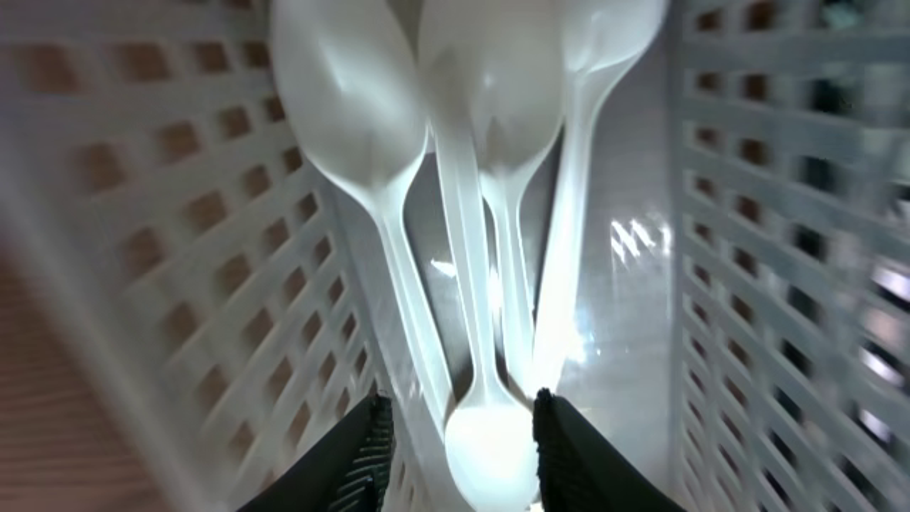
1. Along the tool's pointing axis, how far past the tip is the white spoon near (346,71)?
~0.063 metres
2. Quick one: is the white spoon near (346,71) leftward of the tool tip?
yep
